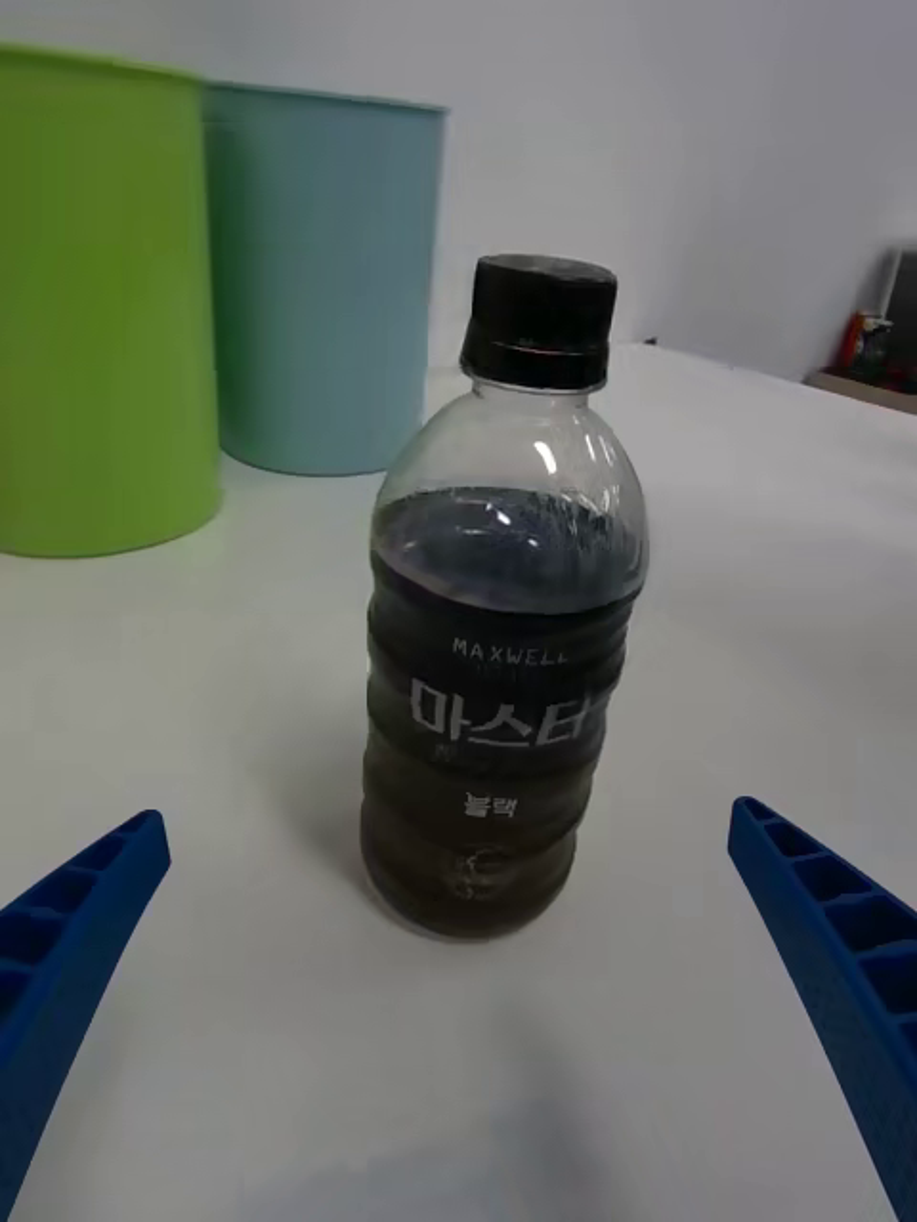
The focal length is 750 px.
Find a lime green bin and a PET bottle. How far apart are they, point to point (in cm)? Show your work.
Lime green bin: at (98, 308), depth ≈ 34.3 cm
PET bottle: at (501, 631), depth ≈ 16.4 cm
Offset in the image plane ≈ 22.7 cm
Depth offset = 34.3 - 16.4 = 17.9 cm
Straight-line distance = sqrt(offset in the image plane^2 + depth offset^2) = sqrt(22.7^2 + 17.9^2) = 28.9 cm
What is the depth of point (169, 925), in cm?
22.2
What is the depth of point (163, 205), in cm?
34.5
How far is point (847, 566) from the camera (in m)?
0.46
